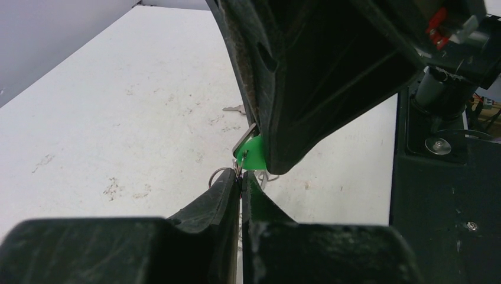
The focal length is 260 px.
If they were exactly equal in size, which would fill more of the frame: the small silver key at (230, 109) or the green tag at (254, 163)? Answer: the green tag
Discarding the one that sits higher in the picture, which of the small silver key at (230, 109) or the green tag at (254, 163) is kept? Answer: the green tag
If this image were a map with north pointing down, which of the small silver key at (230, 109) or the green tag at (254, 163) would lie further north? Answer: the green tag
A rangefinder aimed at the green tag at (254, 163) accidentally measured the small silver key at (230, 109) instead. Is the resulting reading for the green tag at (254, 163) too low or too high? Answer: too high
